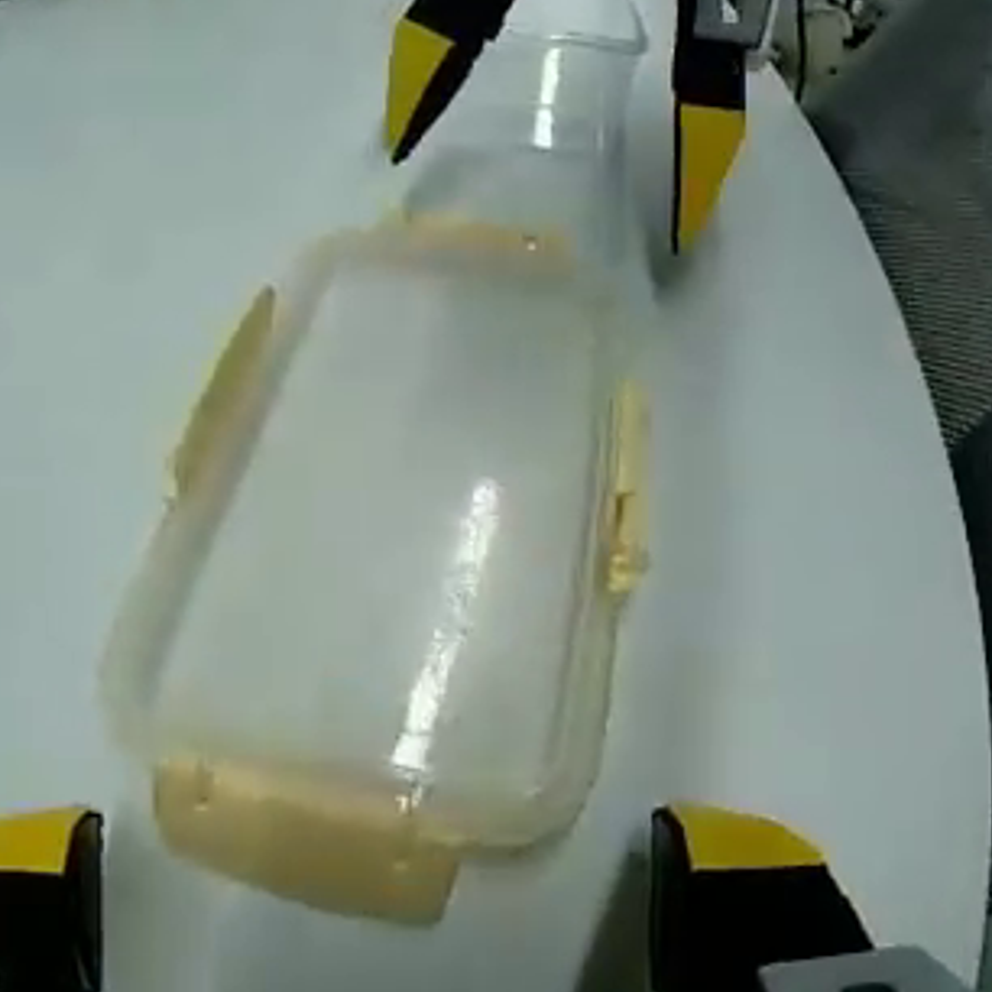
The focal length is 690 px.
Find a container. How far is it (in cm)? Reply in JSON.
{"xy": [361, 643], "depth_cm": 15.1}
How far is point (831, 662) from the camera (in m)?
0.145
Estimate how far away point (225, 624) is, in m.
0.154
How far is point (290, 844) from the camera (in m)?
0.125
